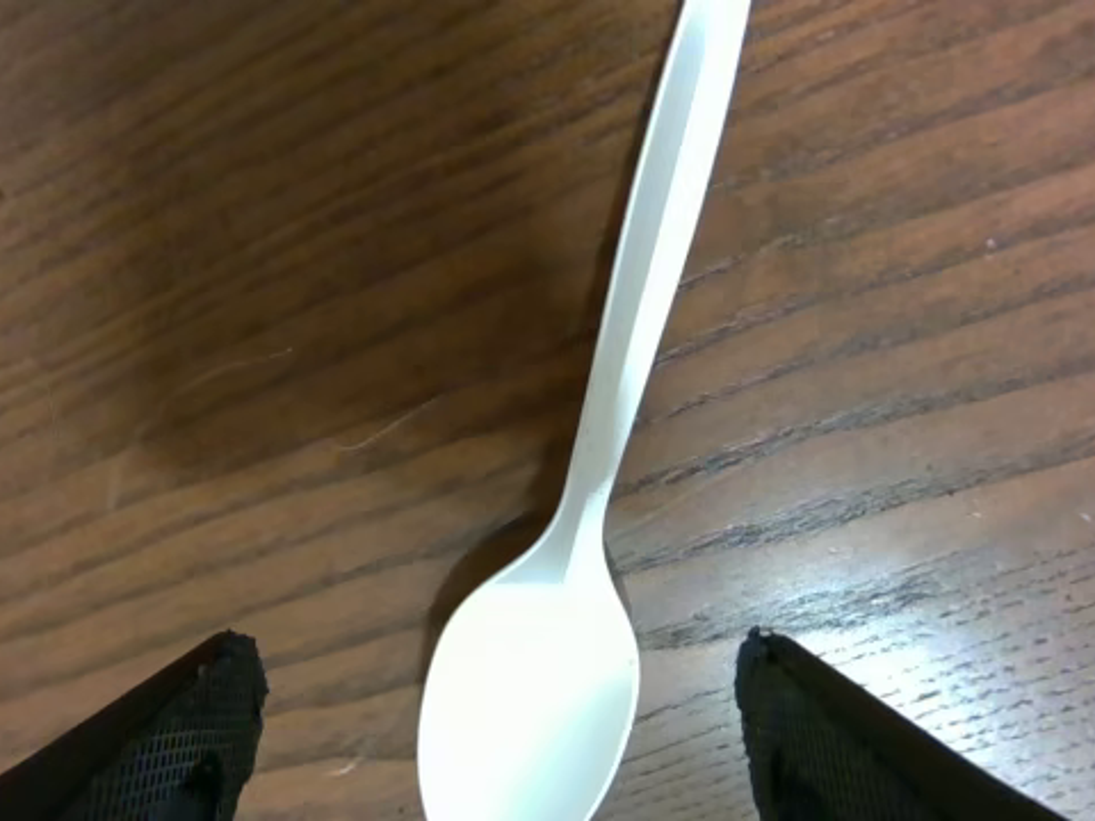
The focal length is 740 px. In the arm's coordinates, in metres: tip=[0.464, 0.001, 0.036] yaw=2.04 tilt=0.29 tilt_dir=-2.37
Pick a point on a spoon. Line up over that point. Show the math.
Spoon: at (528, 705)
Spot straight below the gripper: (503, 569)
Gap right in the image ≈ 0.006 m
Gap up in the image ≈ -0.024 m
Image right, in the arm's axes = (cos(yaw), sin(yaw)) = (cos(2.04), sin(2.04)) = (-0.452, 0.892)
Image up, in the arm's axes = (-sin(yaw), cos(yaw)) = (-0.892, -0.452)
Move = gap right × image right + gap up × image up = 0.006 × (-0.452, 0.892) + (-0.024) × (-0.892, -0.452) = (0.019, 0.016) m
Goal = tip + move = (0.464, 0.001) + (0.019, 0.016) = (0.483, 0.017) m
Distance to move = √(0.019² + 0.016²) = 0.025 m
Already lined up (within 0.02 m)? 0.025 ≥ 0.02, so no
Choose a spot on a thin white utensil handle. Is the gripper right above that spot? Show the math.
Thin white utensil handle: at (685, 122)
Spot straight below the gripper: (503, 569)
Gap right in the image ≈ 0.028 m
Gap up in the image ≈ 0.075 m
Image right, in the arm's axes = (cos(yaw), sin(yaw)) = (cos(2.04), sin(2.04)) = (-0.452, 0.892)
Image up, in the arm's axes = (-sin(yaw), cos(yaw)) = (-0.892, -0.452)
Move = gap right × image right + gap up × image up = 0.028 × (-0.452, 0.892) + 0.075 × (-0.892, -0.452) = (-0.080, -0.009) m
Goal = tip + move = (0.464, 0.001) + (-0.080, -0.009) = (0.384, -0.008) m
Distance to move = √((-0.080)² + (-0.009)²) = 0.081 m
Lined up (within 0.02 m)? 0.081 ≥ 0.02, so no
